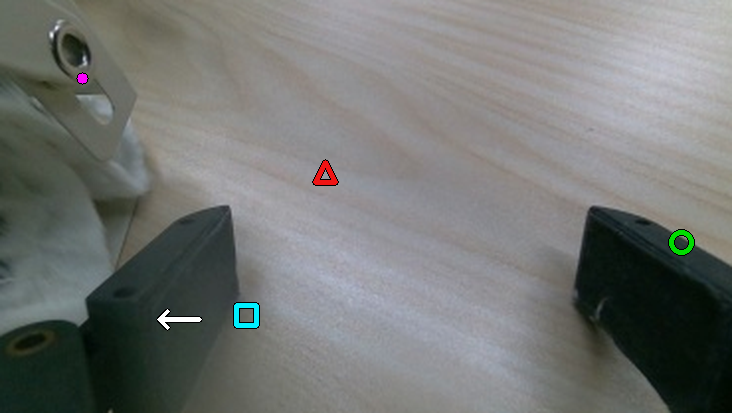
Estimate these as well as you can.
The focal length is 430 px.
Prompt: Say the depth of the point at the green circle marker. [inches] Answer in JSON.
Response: {"answer_in": 2.9}

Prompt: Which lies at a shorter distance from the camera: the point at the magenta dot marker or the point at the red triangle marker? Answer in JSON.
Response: {"answer": "point at the magenta dot marker"}

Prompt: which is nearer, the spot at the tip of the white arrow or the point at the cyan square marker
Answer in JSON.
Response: {"answer": "spot at the tip of the white arrow"}

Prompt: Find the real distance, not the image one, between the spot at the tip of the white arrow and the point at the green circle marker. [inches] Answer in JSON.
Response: {"answer_in": 3.3}

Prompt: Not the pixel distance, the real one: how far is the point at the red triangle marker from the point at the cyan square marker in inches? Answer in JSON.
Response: {"answer_in": 1.7}

